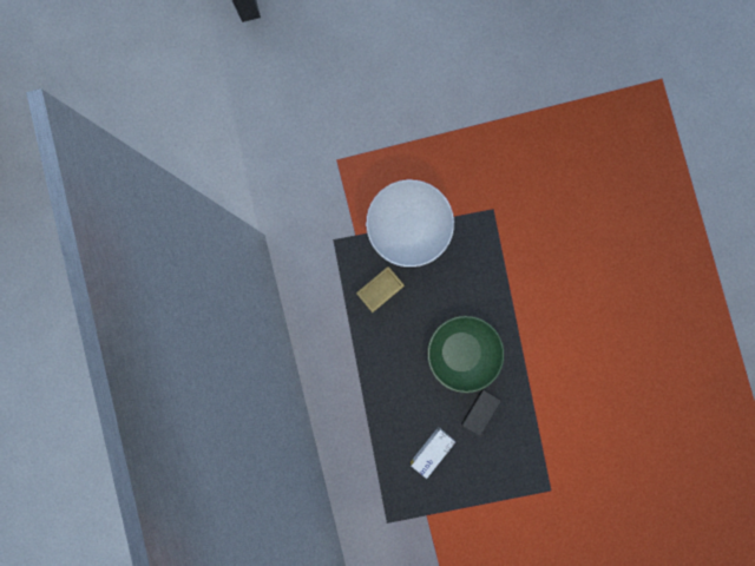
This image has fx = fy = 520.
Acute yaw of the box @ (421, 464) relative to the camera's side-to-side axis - 51°
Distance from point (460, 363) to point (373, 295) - 25.7 centimeters
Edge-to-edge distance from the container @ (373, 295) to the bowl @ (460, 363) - 12.1 centimeters
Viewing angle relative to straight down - 3°
